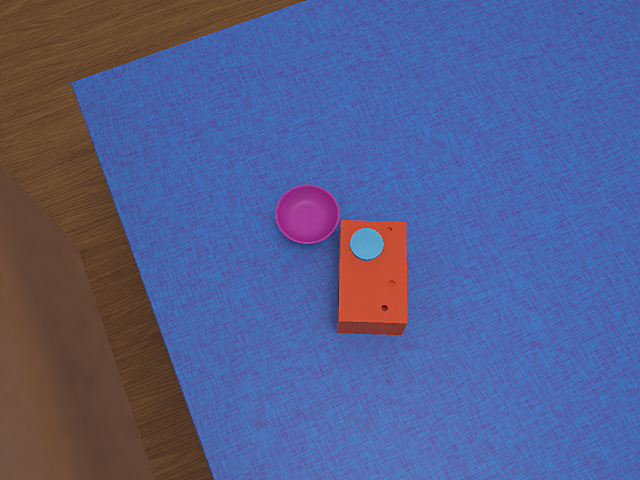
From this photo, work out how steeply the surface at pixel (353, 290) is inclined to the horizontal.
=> About 0 degrees.
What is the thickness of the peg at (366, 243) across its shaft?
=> About 48 mm.
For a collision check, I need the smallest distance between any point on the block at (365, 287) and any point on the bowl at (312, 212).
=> About 8 mm.
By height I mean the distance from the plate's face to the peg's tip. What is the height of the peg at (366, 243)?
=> About 7 mm.
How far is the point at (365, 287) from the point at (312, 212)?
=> About 177 mm.
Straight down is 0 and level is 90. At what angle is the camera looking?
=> About 21 degrees.
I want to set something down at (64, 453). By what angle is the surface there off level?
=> About 90 degrees.
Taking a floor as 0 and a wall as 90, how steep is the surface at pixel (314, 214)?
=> About 0 degrees.
